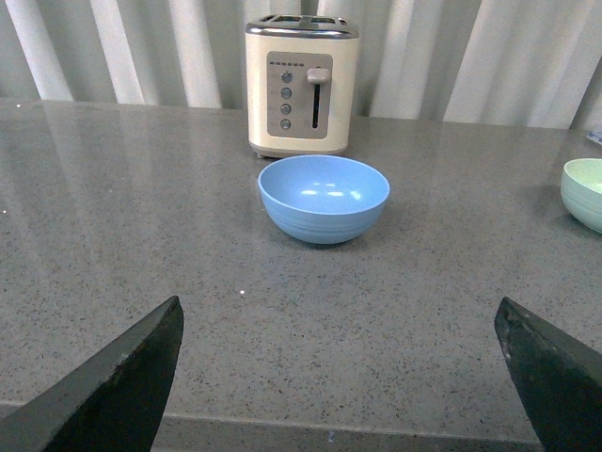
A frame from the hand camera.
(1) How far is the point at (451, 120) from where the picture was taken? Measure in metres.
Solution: ~0.800 meters
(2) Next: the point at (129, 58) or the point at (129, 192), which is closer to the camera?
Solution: The point at (129, 192)
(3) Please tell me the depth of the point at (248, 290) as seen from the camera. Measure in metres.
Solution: ~0.324 meters
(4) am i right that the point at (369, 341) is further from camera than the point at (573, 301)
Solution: No
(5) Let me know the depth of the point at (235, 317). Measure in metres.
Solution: ~0.296 meters
